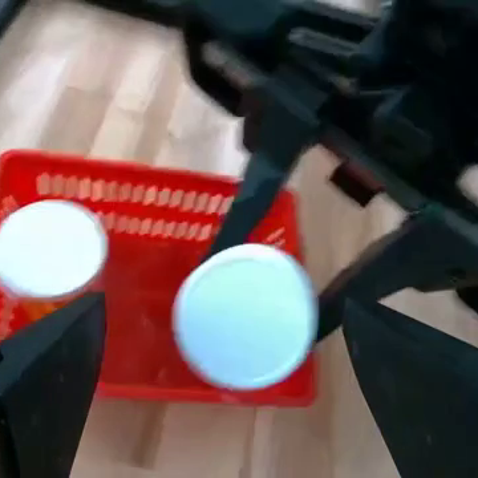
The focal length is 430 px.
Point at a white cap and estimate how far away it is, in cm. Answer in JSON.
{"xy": [244, 314], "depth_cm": 11.1}
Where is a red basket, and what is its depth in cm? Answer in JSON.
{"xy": [158, 206], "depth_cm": 23.6}
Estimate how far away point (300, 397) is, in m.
0.175
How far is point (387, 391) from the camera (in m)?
0.088
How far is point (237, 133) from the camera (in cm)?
32.3
